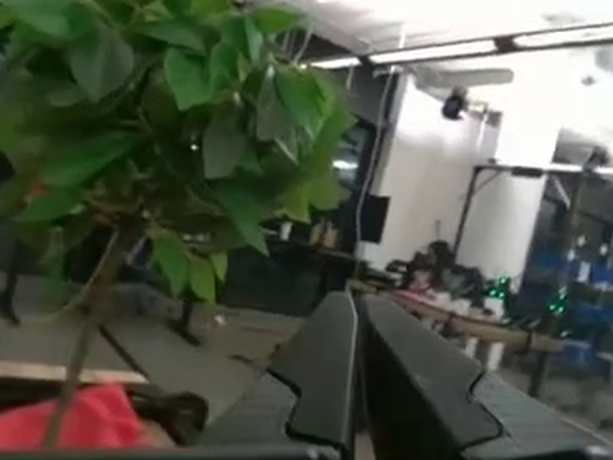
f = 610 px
From the camera, how far is pixel <599, 298> (m)?
Answer:
Roughly 5.04 m.
What is the distance between the camera and pixel <410, 21> (m)?
Answer:
4.81 m, roughly.
Check if pixel <513, 45> is closer to camera than pixel <168, 416>.
Answer:
No
Pixel <340, 319> — depth (m)?
Answer:
0.09 m, roughly.
depth from camera for pixel <144, 354>
I need it in m.
Answer:
About 4.21 m from the camera.
